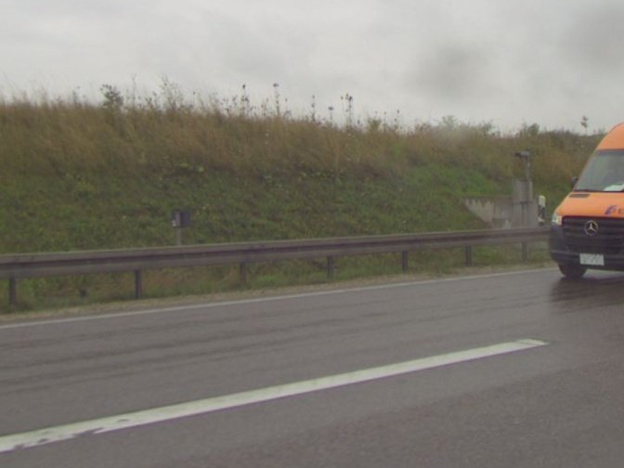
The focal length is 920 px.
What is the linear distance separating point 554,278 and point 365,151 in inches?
397

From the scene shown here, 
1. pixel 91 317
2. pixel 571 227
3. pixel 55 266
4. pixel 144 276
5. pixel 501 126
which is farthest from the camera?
pixel 501 126

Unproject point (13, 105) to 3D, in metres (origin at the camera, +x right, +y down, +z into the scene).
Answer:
(-6.13, -2.53, 18.39)

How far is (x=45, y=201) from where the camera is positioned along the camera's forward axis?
1628 centimetres

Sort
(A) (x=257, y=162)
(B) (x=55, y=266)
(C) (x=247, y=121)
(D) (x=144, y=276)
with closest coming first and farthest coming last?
(B) (x=55, y=266), (D) (x=144, y=276), (A) (x=257, y=162), (C) (x=247, y=121)

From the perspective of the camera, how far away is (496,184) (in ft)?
87.6

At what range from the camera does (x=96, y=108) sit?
19.5m

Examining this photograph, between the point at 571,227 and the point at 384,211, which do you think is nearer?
the point at 571,227

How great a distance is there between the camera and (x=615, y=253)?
14316mm

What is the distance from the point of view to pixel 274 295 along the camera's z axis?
40.2ft

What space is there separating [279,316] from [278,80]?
47.8 feet

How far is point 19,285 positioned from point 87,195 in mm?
4886

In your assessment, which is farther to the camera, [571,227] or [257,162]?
[257,162]

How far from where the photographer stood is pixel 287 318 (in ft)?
33.1

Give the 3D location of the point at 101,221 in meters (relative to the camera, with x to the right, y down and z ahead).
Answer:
(-3.80, -0.22, 16.35)

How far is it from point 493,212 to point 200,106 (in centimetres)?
799

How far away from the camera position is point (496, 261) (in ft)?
61.7

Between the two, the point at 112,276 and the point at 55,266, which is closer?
the point at 55,266

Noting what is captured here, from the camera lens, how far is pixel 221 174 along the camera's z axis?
19.9m

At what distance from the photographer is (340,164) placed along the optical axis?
2267 cm

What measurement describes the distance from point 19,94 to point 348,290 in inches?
370

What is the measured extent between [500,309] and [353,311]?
169 centimetres

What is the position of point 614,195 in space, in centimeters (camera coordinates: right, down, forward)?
(467, -59, 1477)
